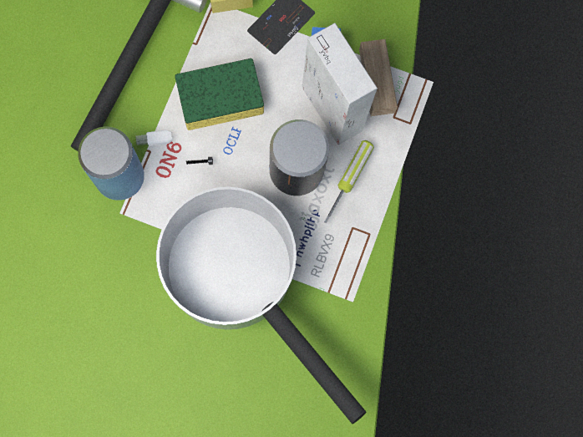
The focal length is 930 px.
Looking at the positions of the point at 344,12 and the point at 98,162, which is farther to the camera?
the point at 344,12

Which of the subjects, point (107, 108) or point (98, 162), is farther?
point (107, 108)

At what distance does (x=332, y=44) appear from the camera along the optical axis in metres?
1.115

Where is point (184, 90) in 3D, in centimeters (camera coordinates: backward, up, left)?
(-124.0, 17.0, 14.2)

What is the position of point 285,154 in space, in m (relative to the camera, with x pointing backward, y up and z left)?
(-1.151, 0.078, 0.008)

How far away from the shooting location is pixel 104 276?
122.4cm

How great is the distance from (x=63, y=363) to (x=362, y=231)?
1.395ft

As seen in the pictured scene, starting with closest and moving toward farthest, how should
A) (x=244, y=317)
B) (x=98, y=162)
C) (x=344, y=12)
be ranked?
(x=98, y=162) → (x=244, y=317) → (x=344, y=12)

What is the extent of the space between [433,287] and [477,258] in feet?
0.400

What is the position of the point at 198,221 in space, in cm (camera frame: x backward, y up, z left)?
(-123.8, -0.4, 12.3)

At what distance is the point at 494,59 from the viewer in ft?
7.218

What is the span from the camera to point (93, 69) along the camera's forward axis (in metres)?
1.283

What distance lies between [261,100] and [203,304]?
11.01 inches

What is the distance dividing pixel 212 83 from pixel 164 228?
22.3 centimetres

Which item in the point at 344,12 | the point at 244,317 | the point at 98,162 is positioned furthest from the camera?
the point at 344,12

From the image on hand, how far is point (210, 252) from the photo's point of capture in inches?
48.42

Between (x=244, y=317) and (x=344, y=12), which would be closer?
(x=244, y=317)

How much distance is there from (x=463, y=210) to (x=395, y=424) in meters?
0.503

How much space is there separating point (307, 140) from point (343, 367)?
297 mm

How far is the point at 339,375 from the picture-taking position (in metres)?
1.206

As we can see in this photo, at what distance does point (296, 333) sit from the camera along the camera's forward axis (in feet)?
3.654

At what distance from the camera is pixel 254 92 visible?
1.243m

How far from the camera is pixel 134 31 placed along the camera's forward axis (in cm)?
127.2
